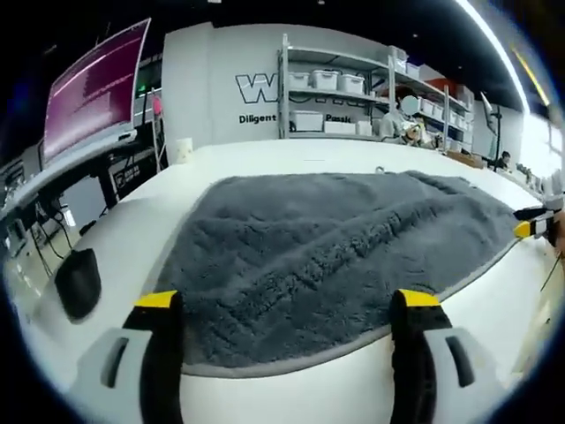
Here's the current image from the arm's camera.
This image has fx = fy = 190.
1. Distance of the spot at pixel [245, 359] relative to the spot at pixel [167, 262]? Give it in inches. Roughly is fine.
4 inches
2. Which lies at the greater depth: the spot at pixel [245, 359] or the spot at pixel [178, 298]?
The spot at pixel [178, 298]
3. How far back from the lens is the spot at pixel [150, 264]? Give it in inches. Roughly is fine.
6 inches
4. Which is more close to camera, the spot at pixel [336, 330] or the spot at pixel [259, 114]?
The spot at pixel [336, 330]
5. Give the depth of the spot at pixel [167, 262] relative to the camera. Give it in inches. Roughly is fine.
5 inches
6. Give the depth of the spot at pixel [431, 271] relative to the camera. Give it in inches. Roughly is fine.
5 inches
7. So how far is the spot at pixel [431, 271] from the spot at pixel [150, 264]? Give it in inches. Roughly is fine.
10 inches
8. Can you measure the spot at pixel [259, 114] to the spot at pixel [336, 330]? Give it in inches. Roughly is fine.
108 inches
